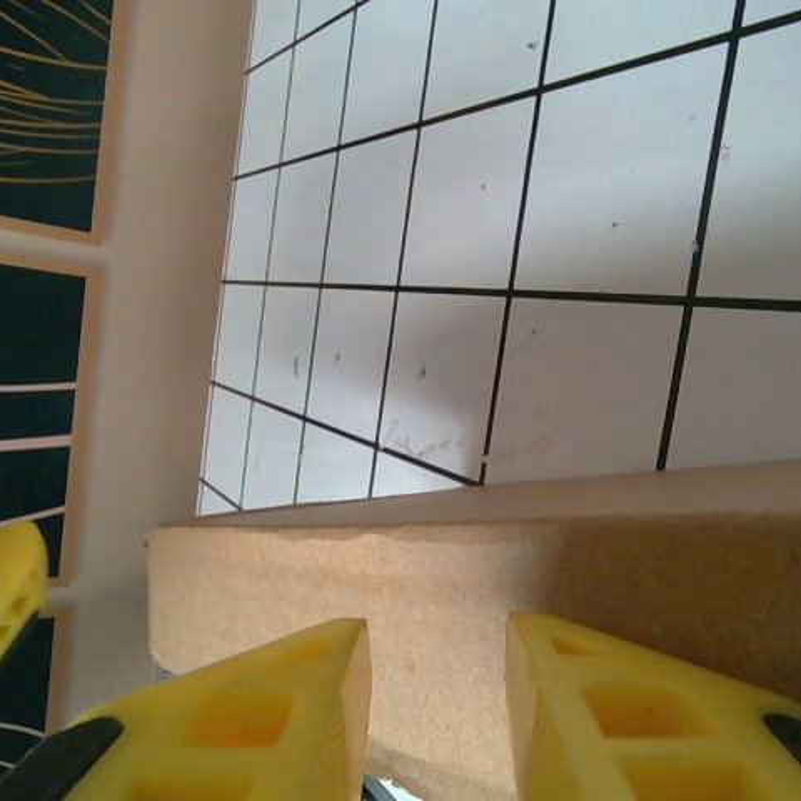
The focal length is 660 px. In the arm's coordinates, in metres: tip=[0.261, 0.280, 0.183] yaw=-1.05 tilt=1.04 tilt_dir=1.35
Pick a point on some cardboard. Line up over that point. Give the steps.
Cardboard: pixel (798, 579)
Going straight down, the gripper lands at: (495, 640)
Offset right in the image ≈ 0.044 m
Offset up in the image ≈ 0.012 m
Image right, in the arm's axes = (cos(yaw), sin(yaw)) = (cos(-1.05), sin(-1.05)) = (0.498, -0.867)
Image up, in the arm's axes = (-sin(yaw), cos(yaw)) = (0.867, 0.498)
Move = offset right × image right + offset up × image up = 0.044 × (0.498, -0.867) + 0.012 × (0.867, 0.498) = (0.032, -0.032) m
New position = tip + move = (0.261, 0.280) + (0.032, -0.032) = (0.293, 0.248) m
Length of the move = √(0.032² + (-0.032)²) = 0.045 m
Lined up before moving (within 0.02 m)? 0.045 ≥ 0.02, so no
